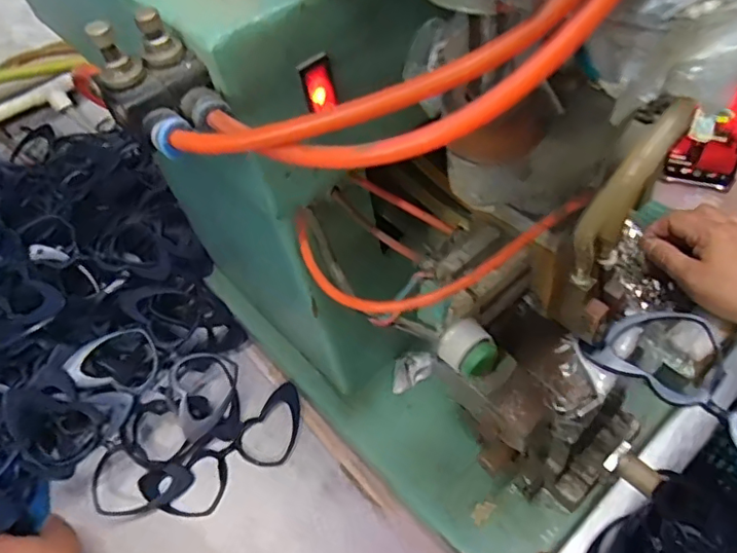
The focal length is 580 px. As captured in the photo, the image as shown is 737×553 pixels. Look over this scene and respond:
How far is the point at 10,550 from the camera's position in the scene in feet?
1.40

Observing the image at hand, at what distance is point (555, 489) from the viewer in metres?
0.41

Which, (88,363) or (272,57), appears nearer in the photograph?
(272,57)

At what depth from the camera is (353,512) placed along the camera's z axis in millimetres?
478

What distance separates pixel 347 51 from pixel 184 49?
5.8cm

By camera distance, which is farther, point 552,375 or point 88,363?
point 88,363

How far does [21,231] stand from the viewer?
57.1 cm

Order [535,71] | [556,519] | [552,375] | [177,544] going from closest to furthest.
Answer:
[535,71] < [552,375] < [556,519] < [177,544]

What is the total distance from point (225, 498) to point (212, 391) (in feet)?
0.36

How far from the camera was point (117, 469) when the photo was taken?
1.785 feet

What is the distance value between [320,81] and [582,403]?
0.22 m

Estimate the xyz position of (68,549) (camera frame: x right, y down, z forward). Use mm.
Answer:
(-227, 208, 459)

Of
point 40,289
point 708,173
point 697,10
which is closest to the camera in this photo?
point 697,10

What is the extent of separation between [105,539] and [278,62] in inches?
17.55

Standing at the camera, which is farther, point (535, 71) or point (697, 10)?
point (697, 10)

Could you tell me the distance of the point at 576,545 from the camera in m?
0.42

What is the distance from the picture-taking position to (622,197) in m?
0.21

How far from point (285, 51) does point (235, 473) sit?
403mm

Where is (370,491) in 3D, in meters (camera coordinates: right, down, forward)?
(0.002, 0.181, 0.484)

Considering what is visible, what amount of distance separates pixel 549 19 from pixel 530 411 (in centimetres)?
22.7

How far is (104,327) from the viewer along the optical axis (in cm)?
55.9

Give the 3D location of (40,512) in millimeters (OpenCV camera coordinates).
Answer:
(-276, 200, 511)

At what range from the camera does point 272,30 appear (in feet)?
0.64
